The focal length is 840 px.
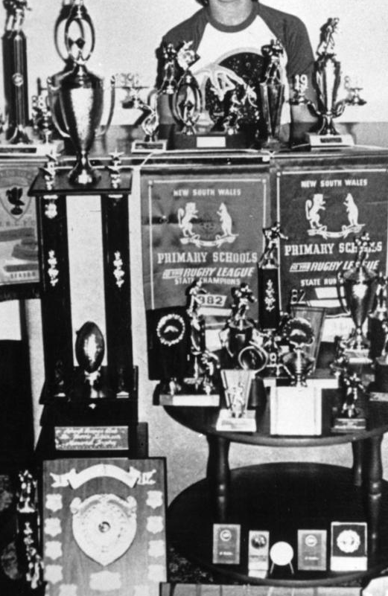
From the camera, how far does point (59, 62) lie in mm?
3497

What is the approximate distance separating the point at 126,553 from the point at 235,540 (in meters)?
0.34

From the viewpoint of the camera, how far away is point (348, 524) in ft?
8.55

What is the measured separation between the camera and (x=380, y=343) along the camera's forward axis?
2.61 meters

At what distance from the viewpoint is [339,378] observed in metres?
2.53

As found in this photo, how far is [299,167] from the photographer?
267cm

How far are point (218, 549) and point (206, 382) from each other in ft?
1.74

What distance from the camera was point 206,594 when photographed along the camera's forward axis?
2473 mm

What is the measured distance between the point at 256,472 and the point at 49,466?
852 millimetres

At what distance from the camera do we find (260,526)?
107 inches

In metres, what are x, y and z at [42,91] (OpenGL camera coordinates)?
(-0.63, 0.86, -3.48)

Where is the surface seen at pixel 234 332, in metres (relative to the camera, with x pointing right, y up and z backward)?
(0.12, -0.10, -2.53)

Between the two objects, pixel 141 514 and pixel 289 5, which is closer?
pixel 141 514

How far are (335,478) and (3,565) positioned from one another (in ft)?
4.10

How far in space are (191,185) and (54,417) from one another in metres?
0.84

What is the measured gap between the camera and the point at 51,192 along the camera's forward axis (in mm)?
2393

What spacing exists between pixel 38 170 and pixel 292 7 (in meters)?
1.40

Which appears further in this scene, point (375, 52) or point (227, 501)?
point (375, 52)

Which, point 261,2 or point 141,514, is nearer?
point 141,514

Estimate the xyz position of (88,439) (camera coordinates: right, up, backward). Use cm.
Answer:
(-32, -43, -254)

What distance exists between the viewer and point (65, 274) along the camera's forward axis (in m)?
2.52
